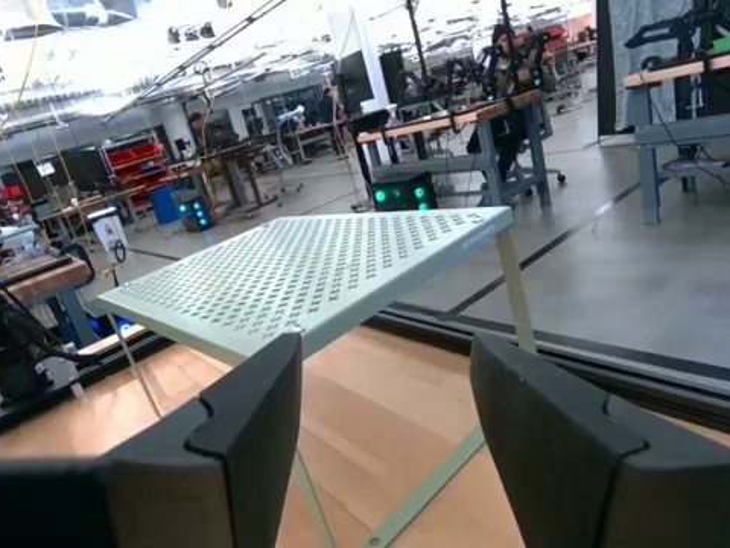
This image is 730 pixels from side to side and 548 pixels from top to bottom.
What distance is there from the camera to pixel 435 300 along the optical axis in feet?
8.28

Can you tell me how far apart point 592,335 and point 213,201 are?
3.75 metres

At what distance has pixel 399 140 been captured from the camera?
3624mm

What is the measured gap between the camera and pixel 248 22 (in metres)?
4.30

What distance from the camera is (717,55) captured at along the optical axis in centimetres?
232.4

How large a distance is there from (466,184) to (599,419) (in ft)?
12.33

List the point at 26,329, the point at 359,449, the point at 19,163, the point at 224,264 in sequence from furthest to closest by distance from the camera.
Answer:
the point at 19,163
the point at 26,329
the point at 224,264
the point at 359,449

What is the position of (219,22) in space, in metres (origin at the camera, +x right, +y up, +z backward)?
(-1.296, 2.245, -4.317)

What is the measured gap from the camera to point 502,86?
3416mm

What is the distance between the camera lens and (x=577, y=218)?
3327 millimetres

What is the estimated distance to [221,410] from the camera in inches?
2.69

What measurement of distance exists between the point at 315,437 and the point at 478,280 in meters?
2.28

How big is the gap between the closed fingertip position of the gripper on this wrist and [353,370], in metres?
0.42

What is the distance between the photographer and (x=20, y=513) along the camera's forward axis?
3.4cm

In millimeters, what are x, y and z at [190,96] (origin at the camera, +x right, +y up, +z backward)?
(-1601, 1629, -4452)

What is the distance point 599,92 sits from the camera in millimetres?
5267

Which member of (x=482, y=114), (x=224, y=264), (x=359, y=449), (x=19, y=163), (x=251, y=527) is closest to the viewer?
(x=251, y=527)

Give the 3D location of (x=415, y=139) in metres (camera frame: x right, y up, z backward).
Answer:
(0.356, 0.948, -3.481)

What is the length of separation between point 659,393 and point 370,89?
12.140 feet

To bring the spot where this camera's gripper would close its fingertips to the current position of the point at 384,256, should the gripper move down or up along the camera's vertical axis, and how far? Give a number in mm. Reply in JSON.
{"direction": "up", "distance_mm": 30}

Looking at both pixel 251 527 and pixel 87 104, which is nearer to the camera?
pixel 251 527

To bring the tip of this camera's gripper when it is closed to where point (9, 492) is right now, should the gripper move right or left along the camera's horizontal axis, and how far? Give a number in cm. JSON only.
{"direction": "left", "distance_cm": 3.1}

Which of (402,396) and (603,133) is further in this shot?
(603,133)

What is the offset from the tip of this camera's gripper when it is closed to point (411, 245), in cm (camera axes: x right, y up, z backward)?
(2.5, 3.7, -22.9)

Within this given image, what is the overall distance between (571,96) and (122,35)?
4.58 m

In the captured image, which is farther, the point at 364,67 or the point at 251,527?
the point at 364,67

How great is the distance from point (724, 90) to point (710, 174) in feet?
2.56
